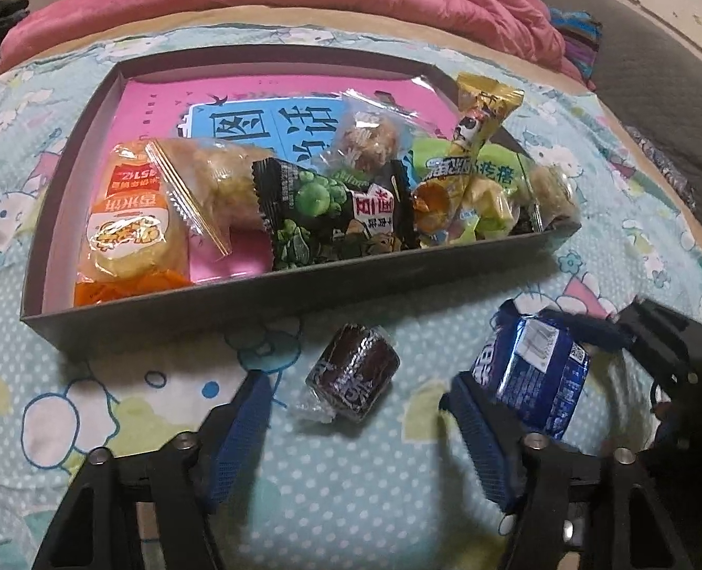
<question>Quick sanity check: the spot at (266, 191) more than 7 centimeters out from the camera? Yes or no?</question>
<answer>Yes</answer>
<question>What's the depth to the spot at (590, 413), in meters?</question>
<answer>0.138 meters</answer>
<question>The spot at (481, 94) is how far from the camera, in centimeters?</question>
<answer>14.4 centimeters</answer>
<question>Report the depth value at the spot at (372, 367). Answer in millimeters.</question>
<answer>111 millimeters</answer>
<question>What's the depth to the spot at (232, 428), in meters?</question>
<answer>0.082 meters</answer>
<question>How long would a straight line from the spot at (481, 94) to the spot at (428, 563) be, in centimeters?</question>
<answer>22.8 centimeters</answer>
